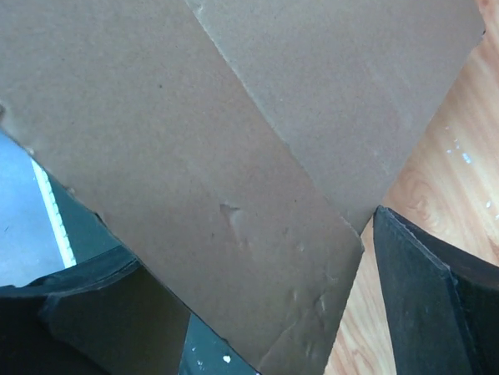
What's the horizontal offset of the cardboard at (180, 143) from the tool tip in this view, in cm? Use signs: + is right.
-2.2
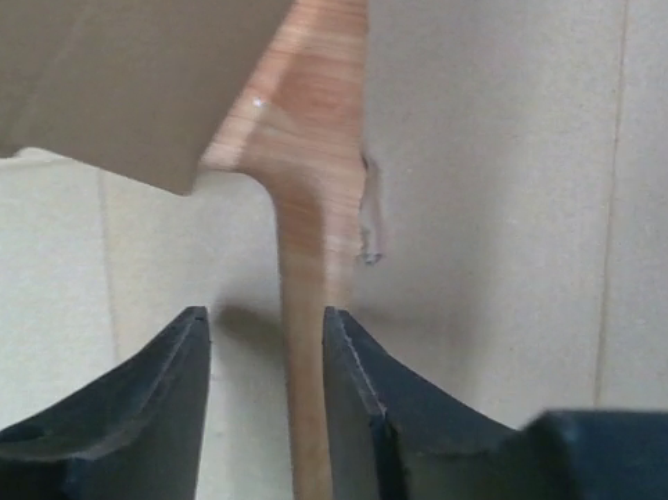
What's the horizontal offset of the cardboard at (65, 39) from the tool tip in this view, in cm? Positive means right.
-2.5
